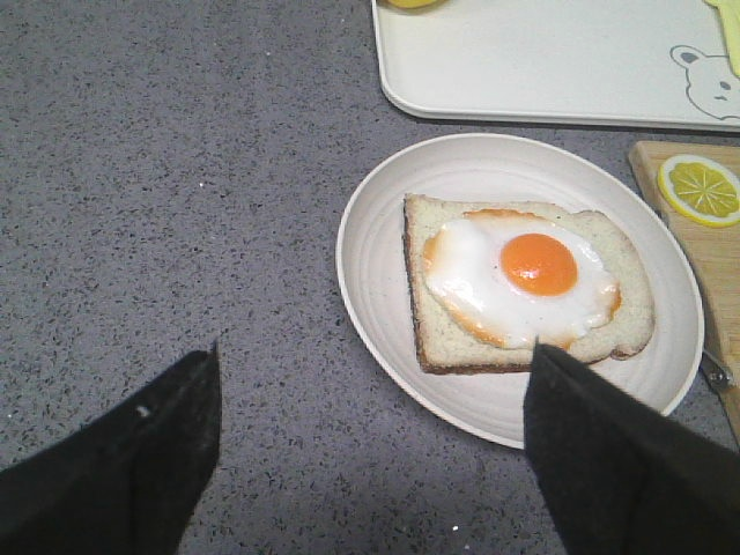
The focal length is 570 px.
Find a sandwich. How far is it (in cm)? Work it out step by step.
Position in the image: (526, 283)
Edge pixels: (410, 284), (646, 275)
Size in pixels = √((646 − 410)² + (284 − 275)²) = 236 px
Actual size ≈ 13.5 cm
Distance from the camera = focal length × actual size / size in pixels = 570 × 13.5 / 236 = 32.6 cm
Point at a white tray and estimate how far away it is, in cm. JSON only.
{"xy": [544, 59], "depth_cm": 45.5}
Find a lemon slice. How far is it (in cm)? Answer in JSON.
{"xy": [700, 189], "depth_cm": 36.6}
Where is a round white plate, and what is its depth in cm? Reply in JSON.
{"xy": [382, 248], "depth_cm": 32.8}
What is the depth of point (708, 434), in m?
0.294
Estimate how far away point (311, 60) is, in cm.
42.3
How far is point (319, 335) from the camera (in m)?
0.296
